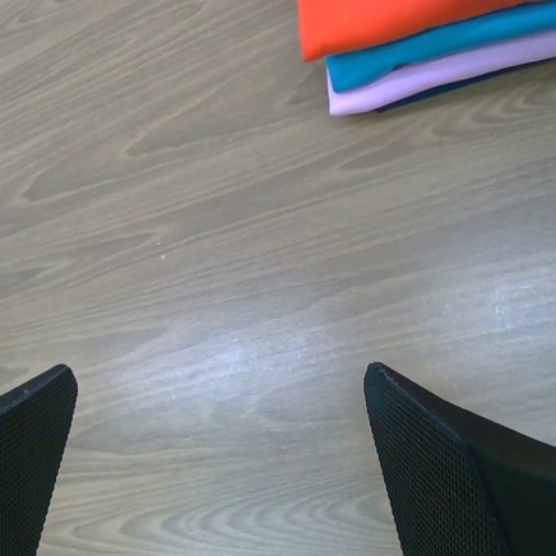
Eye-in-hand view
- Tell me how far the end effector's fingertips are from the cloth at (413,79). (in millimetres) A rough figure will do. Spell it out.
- two hundred twenty-one millimetres
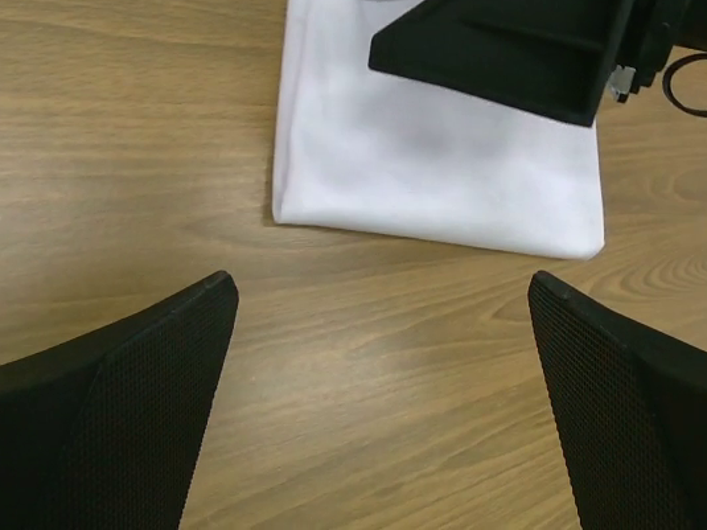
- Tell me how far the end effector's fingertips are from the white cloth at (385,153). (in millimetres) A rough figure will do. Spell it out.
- one hundred nine millimetres
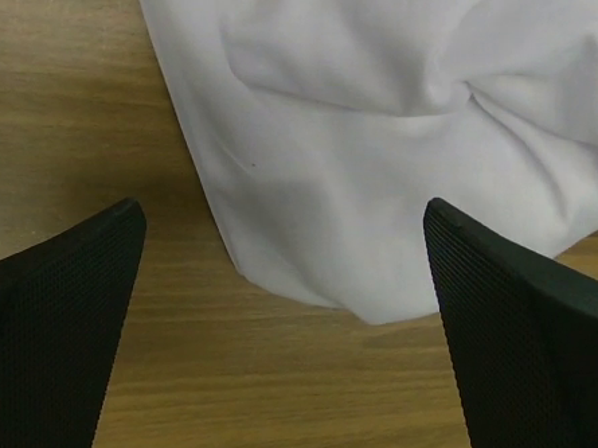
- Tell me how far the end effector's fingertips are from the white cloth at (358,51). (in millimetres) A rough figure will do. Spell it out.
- sixty-one millimetres
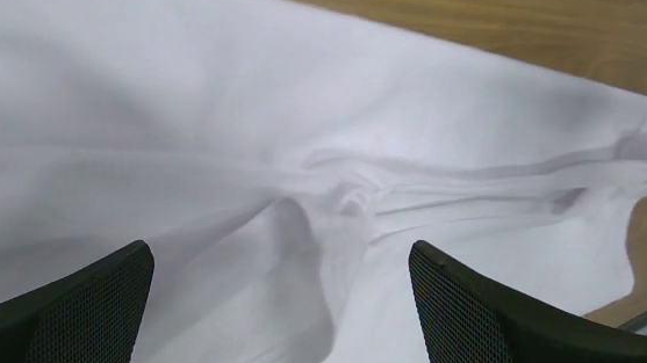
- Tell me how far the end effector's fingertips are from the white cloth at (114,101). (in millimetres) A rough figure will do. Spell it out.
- seventy-nine millimetres
